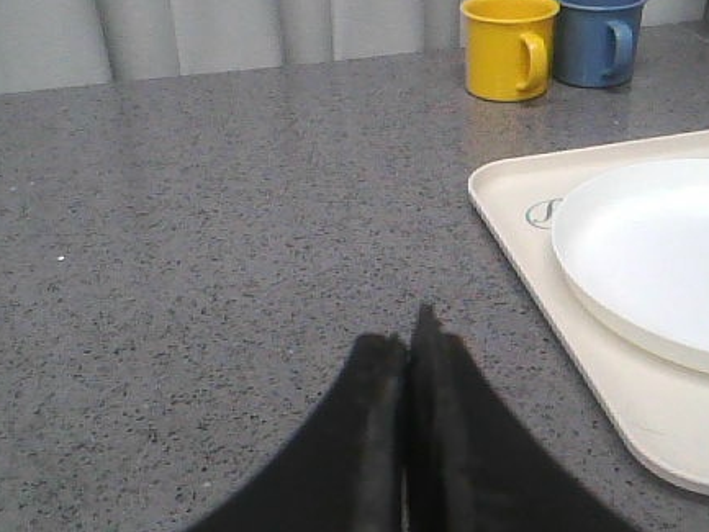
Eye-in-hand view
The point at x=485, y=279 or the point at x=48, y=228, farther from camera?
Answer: point at x=48, y=228
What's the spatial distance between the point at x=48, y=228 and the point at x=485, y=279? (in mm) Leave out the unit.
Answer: 264
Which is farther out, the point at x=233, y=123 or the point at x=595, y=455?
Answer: point at x=233, y=123
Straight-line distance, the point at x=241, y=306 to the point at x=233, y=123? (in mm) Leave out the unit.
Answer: 244
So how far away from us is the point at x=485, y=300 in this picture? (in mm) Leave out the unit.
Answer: 406
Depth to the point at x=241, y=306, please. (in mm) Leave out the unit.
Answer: 416
